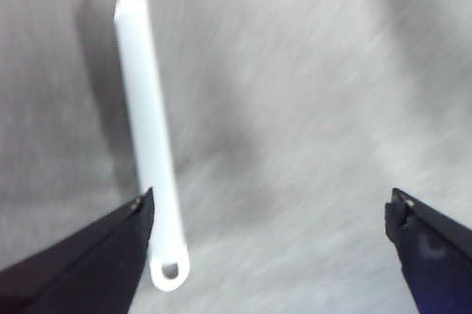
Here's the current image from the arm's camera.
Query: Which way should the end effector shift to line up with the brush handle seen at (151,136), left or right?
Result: Left.
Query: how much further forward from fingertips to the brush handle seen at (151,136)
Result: 0.12 m.
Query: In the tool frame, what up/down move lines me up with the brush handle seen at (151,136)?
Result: 0.03 m down.
